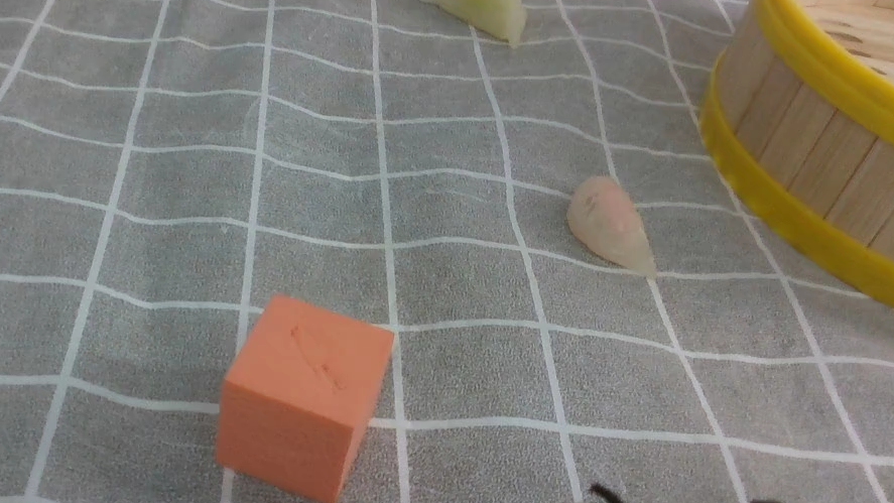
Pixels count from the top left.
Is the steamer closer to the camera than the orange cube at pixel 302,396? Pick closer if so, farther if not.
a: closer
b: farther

b

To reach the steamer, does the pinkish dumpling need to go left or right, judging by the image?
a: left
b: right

b

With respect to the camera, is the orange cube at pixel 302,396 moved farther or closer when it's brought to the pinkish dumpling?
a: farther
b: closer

a

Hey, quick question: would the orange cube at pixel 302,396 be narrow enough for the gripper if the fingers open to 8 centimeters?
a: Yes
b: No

a

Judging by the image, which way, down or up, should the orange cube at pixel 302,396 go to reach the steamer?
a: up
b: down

a

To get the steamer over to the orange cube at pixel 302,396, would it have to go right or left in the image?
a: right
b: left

b

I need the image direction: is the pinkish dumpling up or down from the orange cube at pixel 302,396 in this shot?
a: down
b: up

b

